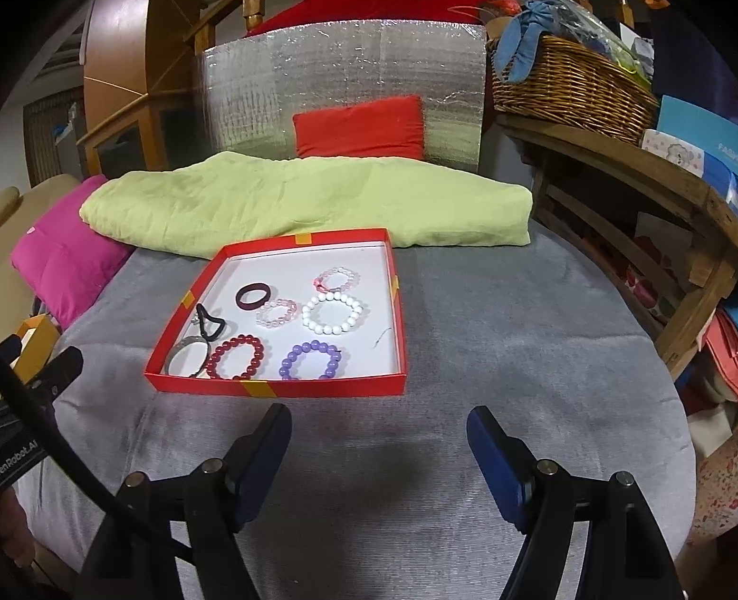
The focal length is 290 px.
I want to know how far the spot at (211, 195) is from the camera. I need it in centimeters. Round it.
roughly 47 centimeters

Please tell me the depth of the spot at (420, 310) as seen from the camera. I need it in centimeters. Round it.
roughly 33 centimeters

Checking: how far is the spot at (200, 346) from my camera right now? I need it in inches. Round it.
roughly 11 inches

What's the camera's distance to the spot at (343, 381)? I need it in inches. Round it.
roughly 9 inches

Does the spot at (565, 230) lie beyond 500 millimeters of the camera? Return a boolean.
true

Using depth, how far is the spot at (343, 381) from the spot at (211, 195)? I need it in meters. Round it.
roughly 0.46 meters

